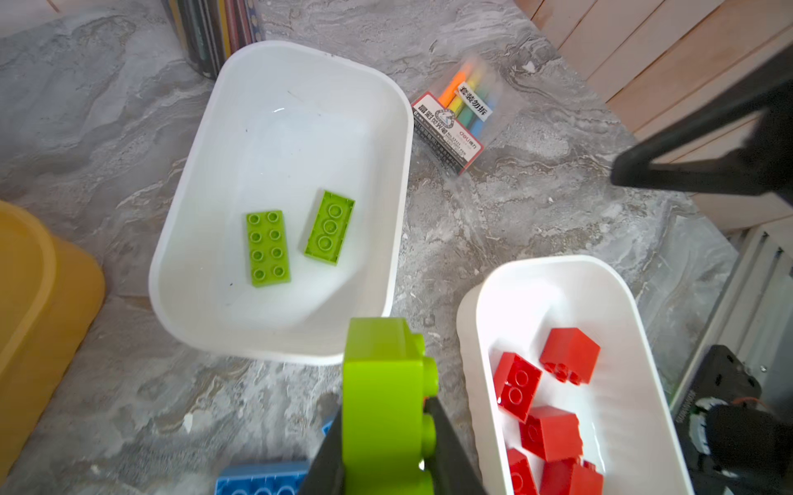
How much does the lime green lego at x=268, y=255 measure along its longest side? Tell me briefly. Best guess, 6.4 cm.
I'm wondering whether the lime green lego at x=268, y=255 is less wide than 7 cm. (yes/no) yes
